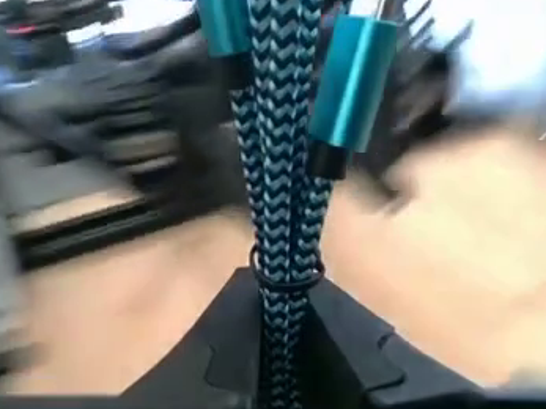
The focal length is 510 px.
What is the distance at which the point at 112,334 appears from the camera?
46.8 centimetres

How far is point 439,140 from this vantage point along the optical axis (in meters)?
0.774

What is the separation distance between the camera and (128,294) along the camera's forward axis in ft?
1.710

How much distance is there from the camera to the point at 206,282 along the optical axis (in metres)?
0.526

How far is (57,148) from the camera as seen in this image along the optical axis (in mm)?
568

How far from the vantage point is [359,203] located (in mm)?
636

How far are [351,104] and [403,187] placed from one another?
1.958 feet

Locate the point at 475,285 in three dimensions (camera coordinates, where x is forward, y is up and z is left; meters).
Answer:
(0.475, -0.073, -0.182)

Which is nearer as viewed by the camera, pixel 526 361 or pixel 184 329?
pixel 526 361

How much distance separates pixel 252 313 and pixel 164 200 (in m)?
0.573

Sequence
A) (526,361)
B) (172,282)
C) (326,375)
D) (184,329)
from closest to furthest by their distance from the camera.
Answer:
(326,375) < (526,361) < (184,329) < (172,282)

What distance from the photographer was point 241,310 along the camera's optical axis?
82 mm

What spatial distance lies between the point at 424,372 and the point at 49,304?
527 millimetres

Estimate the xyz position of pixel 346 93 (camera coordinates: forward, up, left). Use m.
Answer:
(0.083, 0.018, -0.012)

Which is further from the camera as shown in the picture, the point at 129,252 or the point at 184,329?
the point at 129,252

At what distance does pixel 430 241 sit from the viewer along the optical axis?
54.5 centimetres

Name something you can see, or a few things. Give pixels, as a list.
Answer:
- teal braided USB-C cable (271, 150)

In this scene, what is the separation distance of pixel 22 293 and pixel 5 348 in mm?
89
